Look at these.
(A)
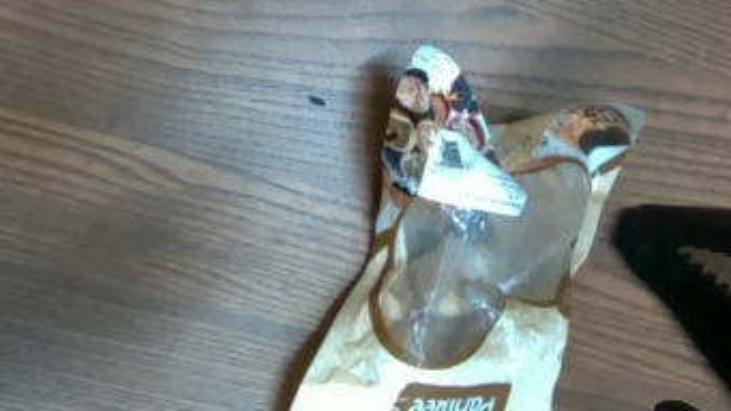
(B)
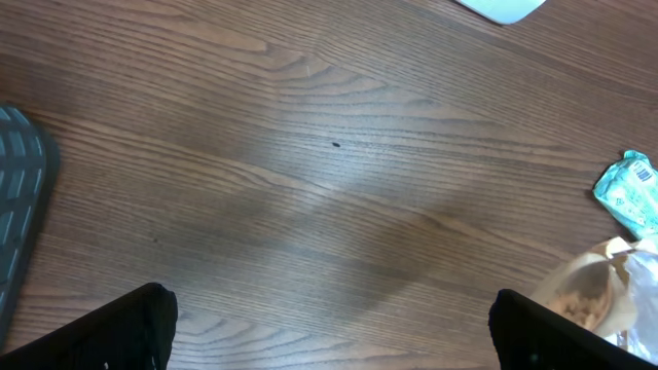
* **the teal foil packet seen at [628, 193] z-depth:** 39.5 centimetres
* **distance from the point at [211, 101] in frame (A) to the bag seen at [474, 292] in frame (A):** 16.0 centimetres
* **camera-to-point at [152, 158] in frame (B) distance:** 32.2 centimetres
